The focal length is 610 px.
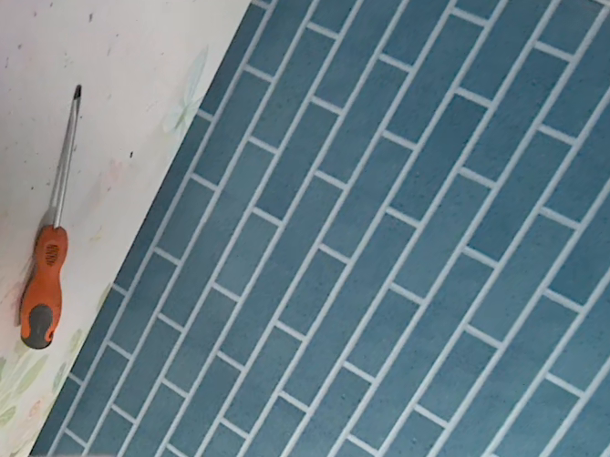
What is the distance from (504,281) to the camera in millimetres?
707

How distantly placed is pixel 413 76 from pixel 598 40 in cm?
15.5

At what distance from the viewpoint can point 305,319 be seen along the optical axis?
2.339 ft

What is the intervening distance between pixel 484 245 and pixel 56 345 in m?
0.442

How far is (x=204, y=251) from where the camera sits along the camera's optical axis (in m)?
0.721

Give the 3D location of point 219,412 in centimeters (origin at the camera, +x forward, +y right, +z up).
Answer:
(71.1, -10.1, -20.5)

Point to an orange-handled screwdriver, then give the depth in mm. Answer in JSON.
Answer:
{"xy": [43, 294], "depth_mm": 434}

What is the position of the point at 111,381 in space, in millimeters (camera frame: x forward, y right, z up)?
(718, -237, -179)

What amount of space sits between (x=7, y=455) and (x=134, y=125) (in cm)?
35.5

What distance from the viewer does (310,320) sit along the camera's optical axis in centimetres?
71.3

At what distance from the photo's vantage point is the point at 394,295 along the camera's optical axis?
2.330ft

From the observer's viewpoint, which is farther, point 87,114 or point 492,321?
point 492,321

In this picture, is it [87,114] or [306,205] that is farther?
[306,205]

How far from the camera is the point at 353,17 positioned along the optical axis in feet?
2.390

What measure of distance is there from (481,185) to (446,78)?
107mm

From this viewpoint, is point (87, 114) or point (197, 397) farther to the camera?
point (197, 397)

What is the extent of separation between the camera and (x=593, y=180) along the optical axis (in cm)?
70.9

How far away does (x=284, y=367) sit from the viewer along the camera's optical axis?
0.711 meters
